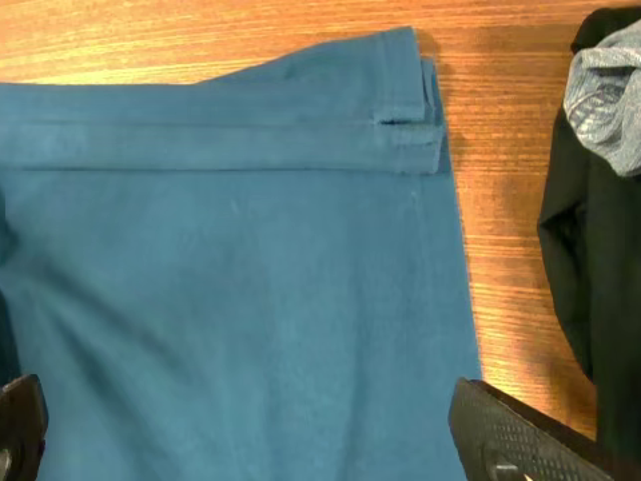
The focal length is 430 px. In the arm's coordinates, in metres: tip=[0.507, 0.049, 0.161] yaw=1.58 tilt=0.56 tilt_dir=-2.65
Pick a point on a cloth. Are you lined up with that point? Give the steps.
Cloth: pixel (176, 246)
Where the gripper would land: (340, 315)
Error right in the image ≈ -0.109 m
Error up in the image ≈ 0.042 m
Image right, in the arm's axes = (cos(yaw), sin(yaw)) = (cos(1.58), sin(1.58)) = (-0.009, 1.000)
Image up, in the arm's axes = (-sin(yaw), cos(yaw)) = (-1.000, -0.009)
Move = error right · image right + error up · image up = -0.109 · (-0.009, 1.000) + 0.042 · (-1.000, -0.009) = (-0.041, -0.109) m
Goal = tip + move = (0.507, 0.049) + (-0.041, -0.109) = (0.466, -0.060) m
Distance to move = √((-0.041)² + (-0.109)²) = 0.116 m
Lined up (within 0.02 m)? 0.116 ≥ 0.02, so no
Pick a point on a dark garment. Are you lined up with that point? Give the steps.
Dark garment: pixel (604, 262)
Where the gripper would land: (340, 315)
Error right in the image ≈ 0.121 m
Error up in the image ≈ 0.031 m
Image right, in the arm's axes = (cos(yaw), sin(yaw)) = (cos(1.58), sin(1.58)) = (-0.009, 1.000)
Image up, in the arm's axes = (-sin(yaw), cos(yaw)) = (-1.000, -0.009)
Move = error right · image right + error up · image up = 0.121 · (-0.009, 1.000) + 0.031 · (-1.000, -0.009) = (-0.032, 0.121) m
Goal = tip + move = (0.507, 0.049) + (-0.032, 0.121) = (0.475, 0.170) m
Distance to move = √((-0.032)² + 0.121²) = 0.125 m
Lined up (within 0.02 m)? 0.125 ≥ 0.02, so no
